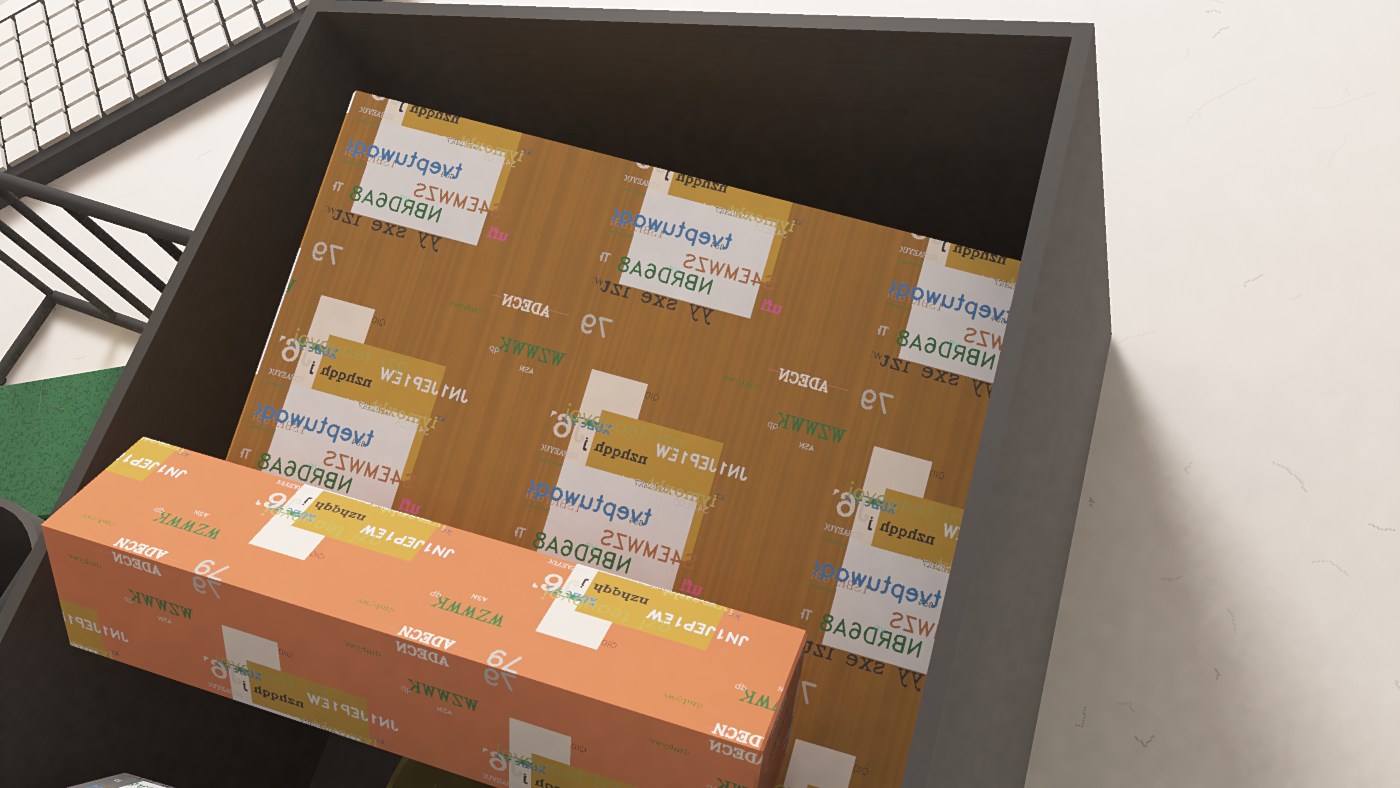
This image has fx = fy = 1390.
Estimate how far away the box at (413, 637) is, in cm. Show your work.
Real span: about 5.7 cm
Opposite edges: (381, 748), (446, 525)
Apparent span = sqrt((446 - 381)^2 + (748 - 525)^2) = 232 px
Distance = focal length * real span / apparent span = 1390 * 5.7 / 232 = 34.2 cm
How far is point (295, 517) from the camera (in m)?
0.354
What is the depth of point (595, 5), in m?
0.677
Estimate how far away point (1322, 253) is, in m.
0.510
